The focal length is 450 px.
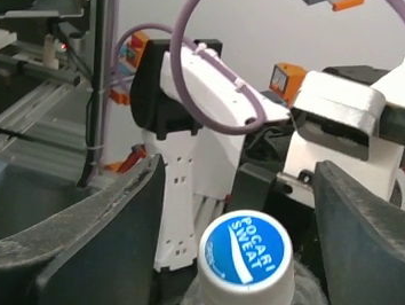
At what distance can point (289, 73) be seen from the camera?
81.0 cm

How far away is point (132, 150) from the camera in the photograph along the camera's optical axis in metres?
0.99

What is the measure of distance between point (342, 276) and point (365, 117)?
0.355 ft

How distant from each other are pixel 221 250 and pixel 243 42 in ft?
2.31

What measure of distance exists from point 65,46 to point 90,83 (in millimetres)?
82

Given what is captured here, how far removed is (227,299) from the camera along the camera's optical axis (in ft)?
0.44

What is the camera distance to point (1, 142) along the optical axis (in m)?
1.05

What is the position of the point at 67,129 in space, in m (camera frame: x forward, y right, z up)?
(1.138, -0.328, 0.060)

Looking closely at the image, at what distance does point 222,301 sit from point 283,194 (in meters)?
0.12

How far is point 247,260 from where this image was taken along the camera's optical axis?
0.443ft

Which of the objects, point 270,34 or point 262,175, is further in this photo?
point 270,34

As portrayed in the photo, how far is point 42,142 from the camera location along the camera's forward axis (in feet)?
3.54

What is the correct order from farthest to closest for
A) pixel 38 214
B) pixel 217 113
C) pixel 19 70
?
pixel 19 70
pixel 38 214
pixel 217 113

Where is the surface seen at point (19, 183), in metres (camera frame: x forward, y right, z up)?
(0.961, -0.372, -0.060)

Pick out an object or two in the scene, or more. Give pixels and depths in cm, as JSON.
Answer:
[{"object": "cap", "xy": [244, 260], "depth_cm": 13.5}]

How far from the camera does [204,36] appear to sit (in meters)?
0.81

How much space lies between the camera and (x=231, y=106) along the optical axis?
421 millimetres

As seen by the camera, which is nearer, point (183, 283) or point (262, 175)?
point (262, 175)
